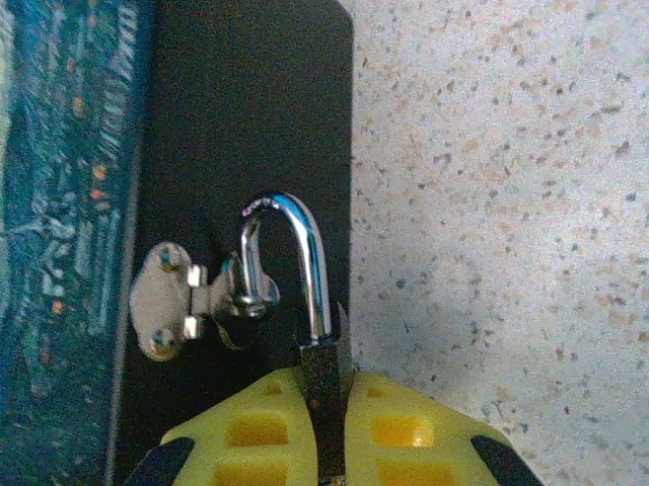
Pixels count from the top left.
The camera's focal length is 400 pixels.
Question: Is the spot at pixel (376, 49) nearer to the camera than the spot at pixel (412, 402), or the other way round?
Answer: The spot at pixel (412, 402).

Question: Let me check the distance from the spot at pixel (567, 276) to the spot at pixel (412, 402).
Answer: ~6.3 centimetres.

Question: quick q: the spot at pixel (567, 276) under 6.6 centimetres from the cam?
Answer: No.

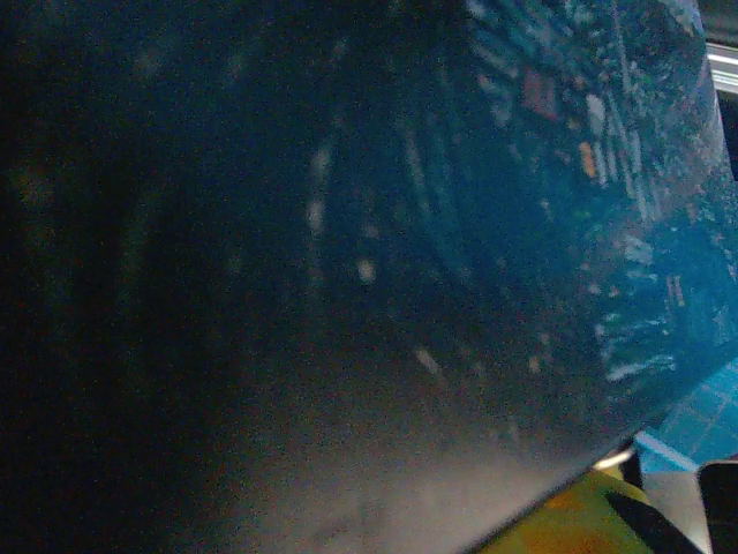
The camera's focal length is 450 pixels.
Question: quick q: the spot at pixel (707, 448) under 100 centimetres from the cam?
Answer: Yes.

